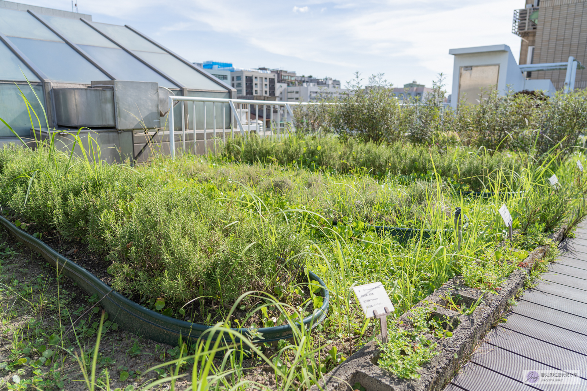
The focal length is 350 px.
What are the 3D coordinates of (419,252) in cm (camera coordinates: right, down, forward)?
(73, 33, 204)

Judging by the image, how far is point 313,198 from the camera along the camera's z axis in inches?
107

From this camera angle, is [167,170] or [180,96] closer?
[167,170]

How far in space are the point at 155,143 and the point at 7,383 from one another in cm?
405

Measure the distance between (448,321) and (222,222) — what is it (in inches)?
45.6

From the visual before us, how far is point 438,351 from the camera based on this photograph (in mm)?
1275

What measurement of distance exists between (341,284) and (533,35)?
3283 centimetres

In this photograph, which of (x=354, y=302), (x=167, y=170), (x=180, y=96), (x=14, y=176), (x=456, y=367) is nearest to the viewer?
(x=456, y=367)

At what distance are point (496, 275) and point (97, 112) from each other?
4.38 metres

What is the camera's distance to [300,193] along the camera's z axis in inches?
112

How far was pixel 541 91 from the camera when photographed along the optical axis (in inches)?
181

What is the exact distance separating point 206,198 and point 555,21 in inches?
1174

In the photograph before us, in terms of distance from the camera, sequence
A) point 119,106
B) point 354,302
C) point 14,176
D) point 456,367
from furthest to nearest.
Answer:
point 119,106, point 14,176, point 354,302, point 456,367

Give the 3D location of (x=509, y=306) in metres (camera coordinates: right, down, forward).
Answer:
(1.14, 0.59, 1.87)

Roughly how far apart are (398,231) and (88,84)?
15.6 feet

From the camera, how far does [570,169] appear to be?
388 cm

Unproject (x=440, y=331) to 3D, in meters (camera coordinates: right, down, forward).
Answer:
(0.58, 0.54, 1.40)

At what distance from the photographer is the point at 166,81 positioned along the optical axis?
5844mm

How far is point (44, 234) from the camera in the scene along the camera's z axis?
221 centimetres

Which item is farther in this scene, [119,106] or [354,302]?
[119,106]

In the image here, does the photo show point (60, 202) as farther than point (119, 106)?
No

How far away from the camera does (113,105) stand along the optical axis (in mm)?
4230

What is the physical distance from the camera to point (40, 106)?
4598mm
